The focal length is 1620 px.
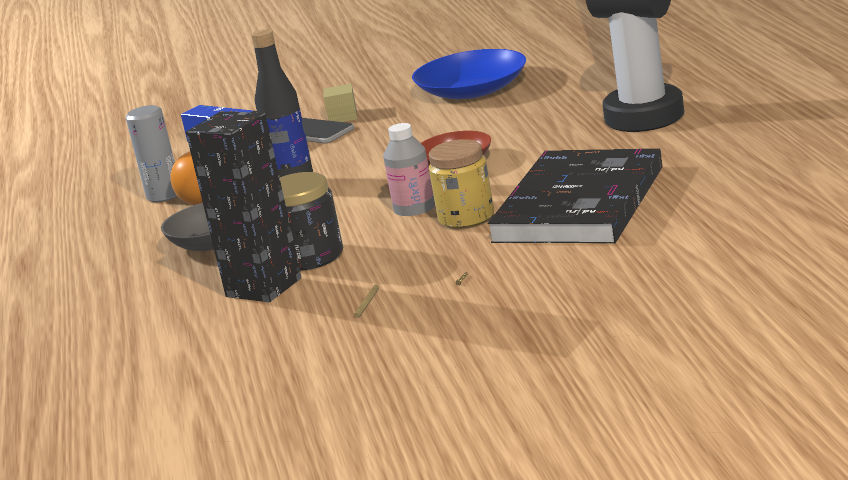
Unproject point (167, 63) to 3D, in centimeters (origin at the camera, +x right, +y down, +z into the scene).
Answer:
(-48.0, -33.0, 303.6)

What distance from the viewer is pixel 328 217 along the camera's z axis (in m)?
2.032

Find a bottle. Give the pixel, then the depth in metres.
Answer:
[280, 108], 2.249 metres

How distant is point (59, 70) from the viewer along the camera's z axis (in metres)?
3.120

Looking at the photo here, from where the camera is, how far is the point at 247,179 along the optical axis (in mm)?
1919

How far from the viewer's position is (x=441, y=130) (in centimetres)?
243.8

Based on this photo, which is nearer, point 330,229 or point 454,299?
point 454,299

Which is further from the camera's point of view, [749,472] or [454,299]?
[454,299]

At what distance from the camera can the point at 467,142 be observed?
2084 millimetres

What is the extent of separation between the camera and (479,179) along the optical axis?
81.07 inches

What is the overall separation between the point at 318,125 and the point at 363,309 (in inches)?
27.01

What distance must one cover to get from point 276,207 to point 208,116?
60.6 cm

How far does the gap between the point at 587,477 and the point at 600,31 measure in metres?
1.391

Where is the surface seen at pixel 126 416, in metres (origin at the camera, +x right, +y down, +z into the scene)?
(-0.324, 0.192, 1.766)

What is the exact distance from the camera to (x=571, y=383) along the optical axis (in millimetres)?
1666

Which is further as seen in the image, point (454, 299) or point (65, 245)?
point (65, 245)

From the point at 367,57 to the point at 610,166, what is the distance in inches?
33.07

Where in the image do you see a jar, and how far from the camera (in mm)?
(312,219), 2017 mm

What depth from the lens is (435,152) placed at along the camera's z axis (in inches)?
81.52
